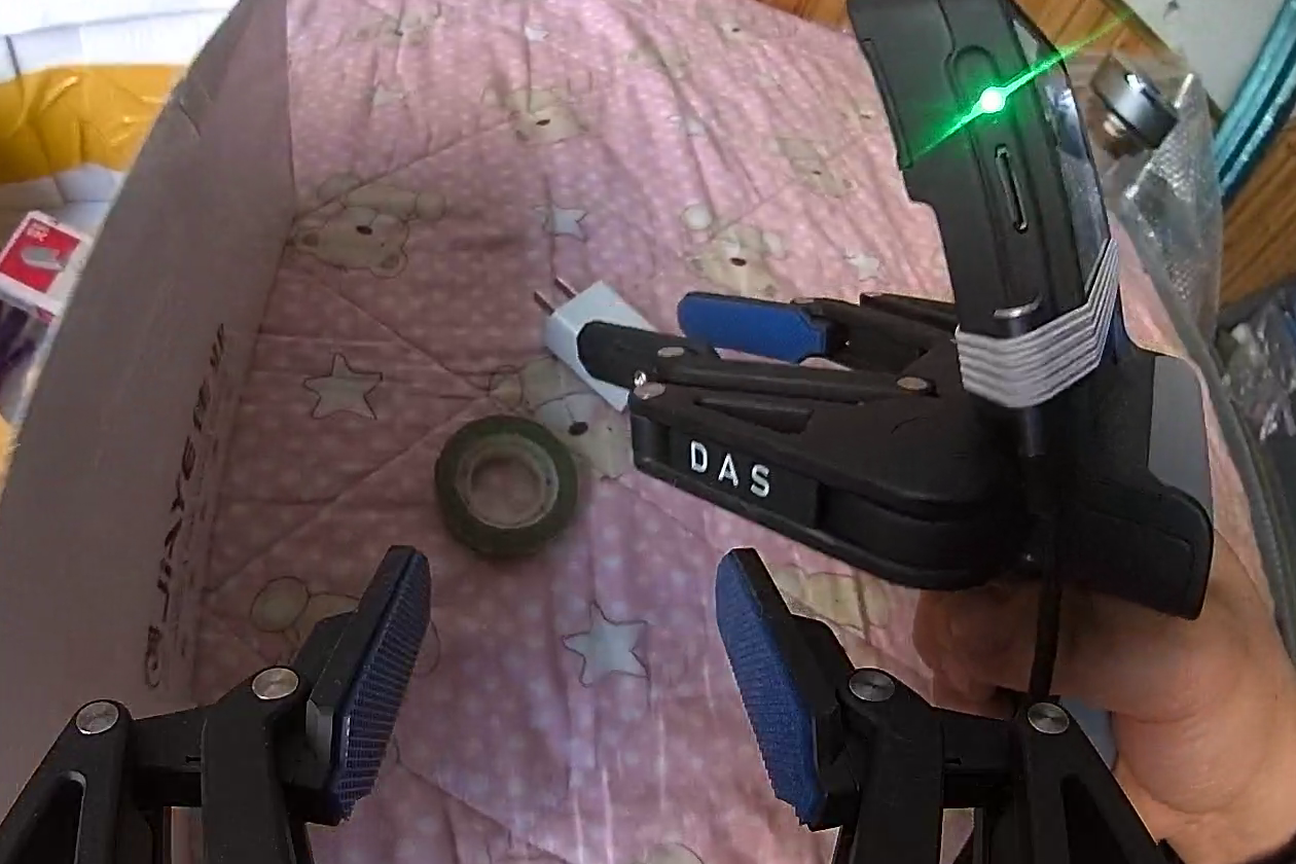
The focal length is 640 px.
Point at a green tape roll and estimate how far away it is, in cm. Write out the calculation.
Position in the image: (499, 524)
Endpoints: (435, 487), (577, 487)
Apparent size = 577 - 435 = 142 px
True size: about 4.8 cm
Distance = focal length * true size / apparent size = 640 * 4.8 / 142 = 21.6 cm
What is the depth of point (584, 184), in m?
0.30
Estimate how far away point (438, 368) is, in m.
0.23
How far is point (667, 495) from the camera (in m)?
0.23
